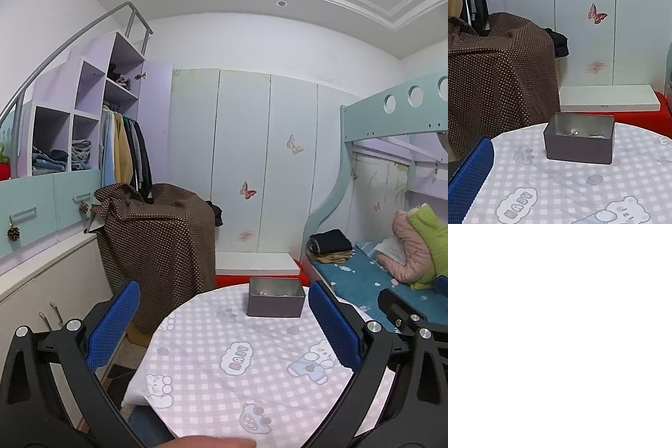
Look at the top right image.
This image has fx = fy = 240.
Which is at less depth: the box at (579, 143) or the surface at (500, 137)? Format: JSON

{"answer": "box at (579, 143)"}

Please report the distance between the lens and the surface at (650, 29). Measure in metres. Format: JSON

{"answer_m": 1.42}

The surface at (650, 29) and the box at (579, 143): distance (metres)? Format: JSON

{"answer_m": 1.23}

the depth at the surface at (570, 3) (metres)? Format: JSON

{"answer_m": 1.42}

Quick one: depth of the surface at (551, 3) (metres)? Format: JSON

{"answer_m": 1.44}

